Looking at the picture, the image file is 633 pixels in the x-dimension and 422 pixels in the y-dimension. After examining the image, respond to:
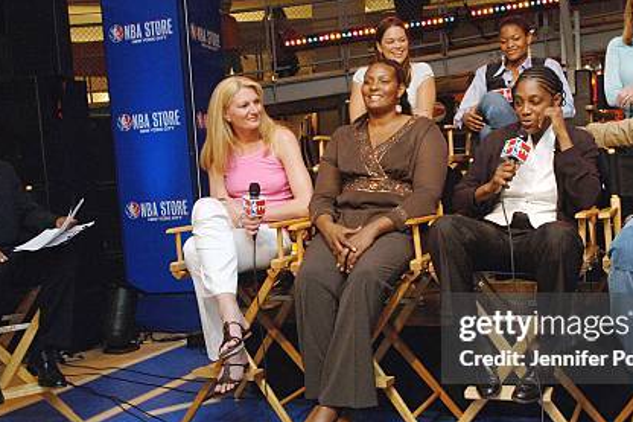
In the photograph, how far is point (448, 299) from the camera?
9.85ft

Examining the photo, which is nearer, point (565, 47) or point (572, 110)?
point (572, 110)

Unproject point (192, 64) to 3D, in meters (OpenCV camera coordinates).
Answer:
(-0.88, -1.04, 5.64)

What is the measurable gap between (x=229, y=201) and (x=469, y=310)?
1.29 m

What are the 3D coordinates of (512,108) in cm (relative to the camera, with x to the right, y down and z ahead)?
(103, -54, 404)

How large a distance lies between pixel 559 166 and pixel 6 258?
2.41m

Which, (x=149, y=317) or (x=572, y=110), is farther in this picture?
(x=149, y=317)

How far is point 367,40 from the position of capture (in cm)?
985

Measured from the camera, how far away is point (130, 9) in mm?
5680

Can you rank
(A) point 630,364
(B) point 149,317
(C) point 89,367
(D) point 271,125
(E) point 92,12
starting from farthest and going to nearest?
(E) point 92,12, (B) point 149,317, (C) point 89,367, (D) point 271,125, (A) point 630,364

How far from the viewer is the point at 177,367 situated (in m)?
4.69

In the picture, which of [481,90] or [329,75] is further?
[329,75]

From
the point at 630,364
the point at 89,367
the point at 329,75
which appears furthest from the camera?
the point at 329,75

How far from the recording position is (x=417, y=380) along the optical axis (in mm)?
3638

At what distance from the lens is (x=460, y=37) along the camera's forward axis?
9.71 metres

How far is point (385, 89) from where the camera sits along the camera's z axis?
134 inches

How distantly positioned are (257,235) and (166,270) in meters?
2.22

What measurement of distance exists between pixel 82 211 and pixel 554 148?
3.63 m

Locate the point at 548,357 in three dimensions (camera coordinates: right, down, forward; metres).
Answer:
(0.88, 0.55, 2.89)

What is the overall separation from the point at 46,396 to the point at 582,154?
8.41 feet

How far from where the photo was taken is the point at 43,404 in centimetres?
422

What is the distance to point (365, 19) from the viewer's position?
11.9m

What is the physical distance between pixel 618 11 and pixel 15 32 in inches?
265
